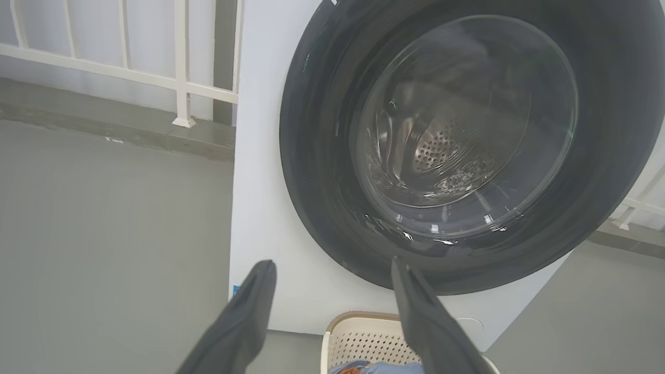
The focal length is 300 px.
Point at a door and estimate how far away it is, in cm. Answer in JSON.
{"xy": [318, 153], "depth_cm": 36.6}
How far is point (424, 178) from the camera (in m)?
0.47
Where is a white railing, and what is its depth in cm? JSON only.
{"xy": [181, 61], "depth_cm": 95.4}
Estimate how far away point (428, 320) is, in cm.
7.9
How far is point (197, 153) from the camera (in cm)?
105.4
